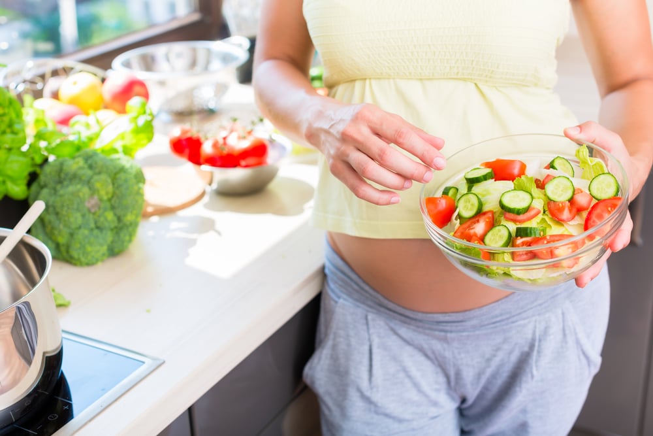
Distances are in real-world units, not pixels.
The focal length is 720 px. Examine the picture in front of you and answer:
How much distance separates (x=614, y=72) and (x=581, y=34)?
81mm

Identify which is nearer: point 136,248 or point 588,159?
point 588,159

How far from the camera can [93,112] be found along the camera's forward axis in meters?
1.38

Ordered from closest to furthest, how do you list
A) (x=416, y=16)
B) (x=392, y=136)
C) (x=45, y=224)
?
(x=392, y=136) → (x=416, y=16) → (x=45, y=224)

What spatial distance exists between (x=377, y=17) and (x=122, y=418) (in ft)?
2.05

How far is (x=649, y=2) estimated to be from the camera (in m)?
1.63

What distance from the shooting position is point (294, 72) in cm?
116

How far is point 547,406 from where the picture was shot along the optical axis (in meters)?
1.18

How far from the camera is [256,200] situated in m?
1.45

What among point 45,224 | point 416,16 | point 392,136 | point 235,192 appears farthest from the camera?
point 235,192

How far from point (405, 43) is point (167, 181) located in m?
0.66

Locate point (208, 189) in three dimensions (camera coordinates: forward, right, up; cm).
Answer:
(149, -24, 6)

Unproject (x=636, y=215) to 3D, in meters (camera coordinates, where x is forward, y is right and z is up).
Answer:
(1.58, 0.68, 0.01)

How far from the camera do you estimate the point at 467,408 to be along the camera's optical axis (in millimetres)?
1241

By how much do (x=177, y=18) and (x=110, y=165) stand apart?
1.20 metres

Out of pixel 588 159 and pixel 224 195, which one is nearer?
pixel 588 159

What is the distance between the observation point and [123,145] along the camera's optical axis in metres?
1.35

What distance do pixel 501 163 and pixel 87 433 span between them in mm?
622

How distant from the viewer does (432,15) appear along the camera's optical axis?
994 mm

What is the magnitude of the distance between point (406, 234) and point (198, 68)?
1.10 meters

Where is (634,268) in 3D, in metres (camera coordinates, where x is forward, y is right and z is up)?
(1.64, 0.70, -0.12)

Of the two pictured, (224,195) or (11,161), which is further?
(224,195)

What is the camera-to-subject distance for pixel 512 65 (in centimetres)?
101
